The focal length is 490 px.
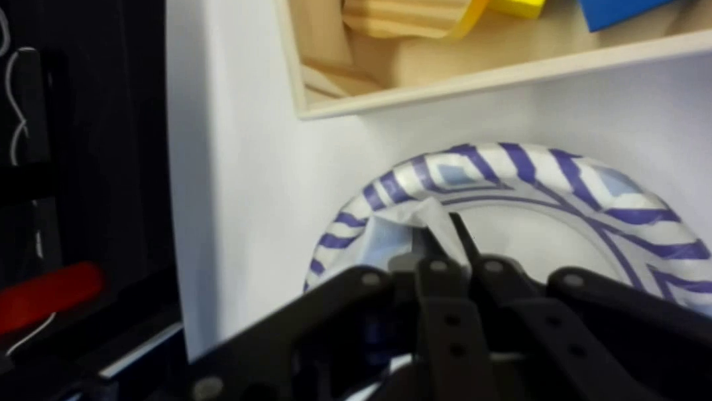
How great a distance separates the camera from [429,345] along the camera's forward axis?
9.1 centimetres

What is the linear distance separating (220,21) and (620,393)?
202 mm

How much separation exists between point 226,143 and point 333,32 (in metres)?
0.084

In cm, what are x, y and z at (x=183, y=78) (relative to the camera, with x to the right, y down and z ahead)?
(-8.0, -5.7, 22.5)

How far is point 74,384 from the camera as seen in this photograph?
18.7 cm

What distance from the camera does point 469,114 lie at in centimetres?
19.3

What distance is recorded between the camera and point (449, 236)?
14.8 centimetres

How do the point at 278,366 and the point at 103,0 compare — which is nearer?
the point at 278,366

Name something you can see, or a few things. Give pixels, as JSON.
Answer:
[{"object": "bowl", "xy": [520, 165]}]

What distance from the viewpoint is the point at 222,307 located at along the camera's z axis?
0.803 feet

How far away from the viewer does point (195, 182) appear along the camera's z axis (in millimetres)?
235

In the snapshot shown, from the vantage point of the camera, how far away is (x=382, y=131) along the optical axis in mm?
204

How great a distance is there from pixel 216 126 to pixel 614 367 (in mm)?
189

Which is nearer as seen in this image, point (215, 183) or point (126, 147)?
point (215, 183)

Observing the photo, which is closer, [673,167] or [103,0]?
[673,167]

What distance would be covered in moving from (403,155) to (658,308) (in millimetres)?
113

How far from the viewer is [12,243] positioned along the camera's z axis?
1105 millimetres

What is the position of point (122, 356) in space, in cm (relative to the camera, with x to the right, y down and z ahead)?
(-10.6, 7.1, 22.0)
